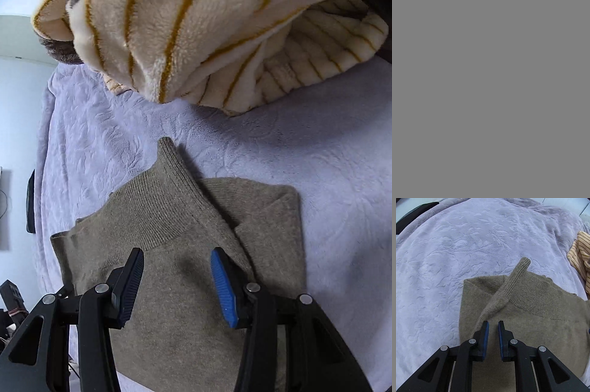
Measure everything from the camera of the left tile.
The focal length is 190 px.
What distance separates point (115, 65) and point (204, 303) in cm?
15.7

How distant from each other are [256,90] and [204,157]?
0.213 feet

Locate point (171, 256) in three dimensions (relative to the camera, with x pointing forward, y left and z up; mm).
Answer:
(141, 19, -48)

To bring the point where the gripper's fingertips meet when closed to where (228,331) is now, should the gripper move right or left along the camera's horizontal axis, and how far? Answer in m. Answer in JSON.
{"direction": "right", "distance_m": 0.038}

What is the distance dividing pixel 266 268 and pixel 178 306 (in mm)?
80

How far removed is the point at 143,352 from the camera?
144 mm

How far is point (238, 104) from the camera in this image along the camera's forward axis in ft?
0.350

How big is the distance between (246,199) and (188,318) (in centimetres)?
10.3

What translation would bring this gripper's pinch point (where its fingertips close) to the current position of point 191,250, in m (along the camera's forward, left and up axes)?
(0.006, -0.009, 0.003)

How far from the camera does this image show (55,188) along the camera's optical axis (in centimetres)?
39.2

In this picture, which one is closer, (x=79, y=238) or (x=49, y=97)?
(x=79, y=238)

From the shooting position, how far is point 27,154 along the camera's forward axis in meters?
0.960

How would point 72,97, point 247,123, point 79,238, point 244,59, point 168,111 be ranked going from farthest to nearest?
point 72,97, point 79,238, point 168,111, point 247,123, point 244,59

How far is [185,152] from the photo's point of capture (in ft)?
0.498

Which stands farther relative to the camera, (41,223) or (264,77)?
(41,223)

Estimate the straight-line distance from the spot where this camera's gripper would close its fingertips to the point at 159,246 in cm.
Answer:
2.8

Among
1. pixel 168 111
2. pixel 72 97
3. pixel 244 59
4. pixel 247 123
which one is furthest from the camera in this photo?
pixel 72 97

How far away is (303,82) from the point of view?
0.092 meters

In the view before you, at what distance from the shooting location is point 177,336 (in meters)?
0.127

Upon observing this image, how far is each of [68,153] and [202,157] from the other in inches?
13.79

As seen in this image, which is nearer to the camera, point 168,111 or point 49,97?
point 168,111

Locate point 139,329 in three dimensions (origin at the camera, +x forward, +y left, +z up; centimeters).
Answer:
(15.0, 5.5, -13.9)

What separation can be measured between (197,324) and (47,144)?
0.847m

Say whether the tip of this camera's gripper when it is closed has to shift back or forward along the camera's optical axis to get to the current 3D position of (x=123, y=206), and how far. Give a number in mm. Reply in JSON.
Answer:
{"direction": "forward", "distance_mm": 48}

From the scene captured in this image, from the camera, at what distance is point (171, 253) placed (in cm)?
14.2

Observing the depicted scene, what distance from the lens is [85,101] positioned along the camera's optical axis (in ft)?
0.981

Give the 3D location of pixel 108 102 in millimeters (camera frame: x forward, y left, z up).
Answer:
(245, 135, 152)
